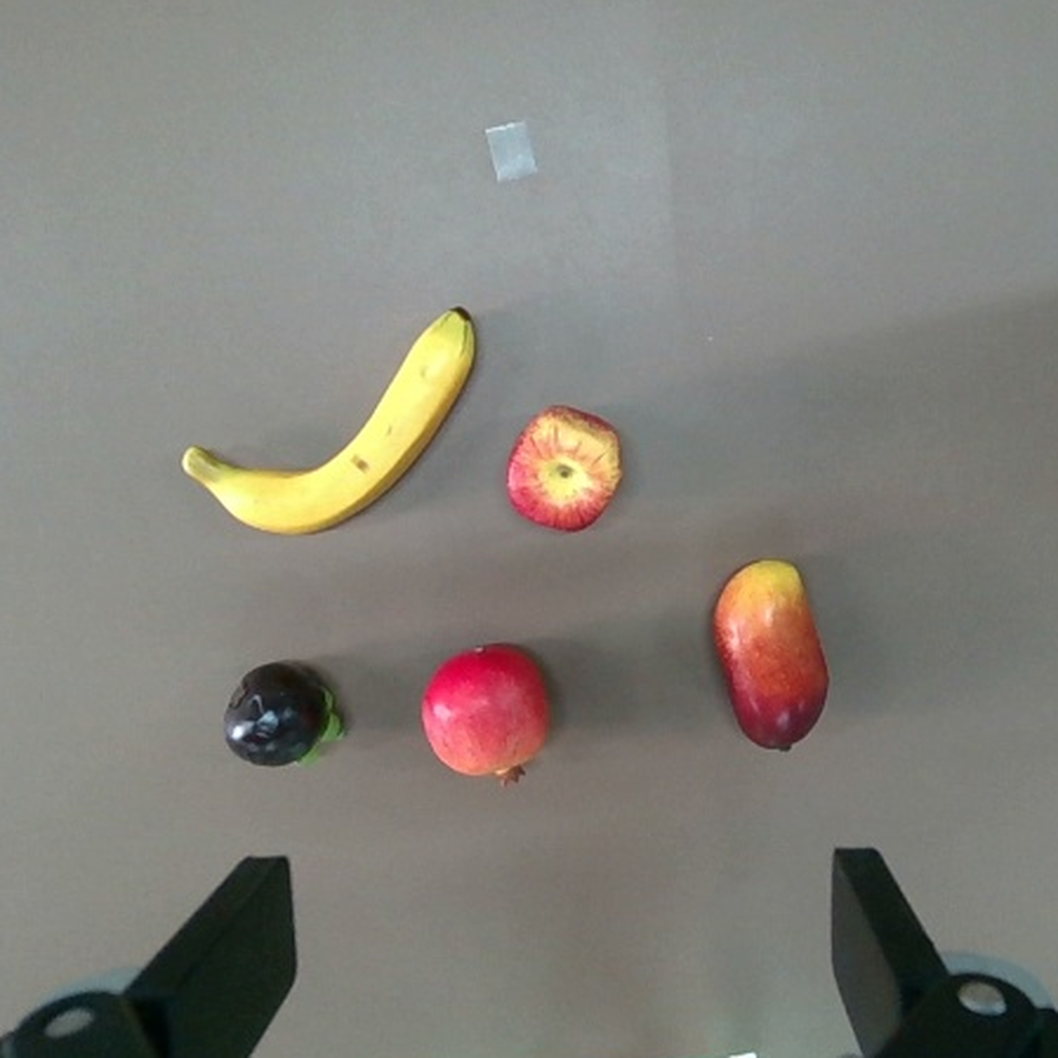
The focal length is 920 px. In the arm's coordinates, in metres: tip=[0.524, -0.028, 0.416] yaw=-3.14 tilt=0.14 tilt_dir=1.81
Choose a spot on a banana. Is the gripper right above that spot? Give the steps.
Banana: at (281, 503)
Where the gripper would land: (587, 495)
Error right in the picture ~ -0.182 m
Error up in the picture ~ -0.006 m
Picture right, in the arm's axes = (cos(yaw), sin(yaw)) = (cos(-3.14), sin(-3.14)) = (-1.000, -0.002)
Picture up, in the arm's axes = (-sin(yaw), cos(yaw)) = (0.002, -1.000)
Move = error right * picture right + error up * picture up = -0.182 * (-1.000, -0.002) + (-0.006) * (0.002, -1.000) = (0.182, 0.006) m
New position = tip + move = (0.524, -0.028) + (0.182, 0.006) = (0.706, -0.022) m
Distance to move = sqrt(0.182**2 + 0.006**2) = 0.182 m
Lined up (within 0.02 m)? 0.182 >= 0.02, so no
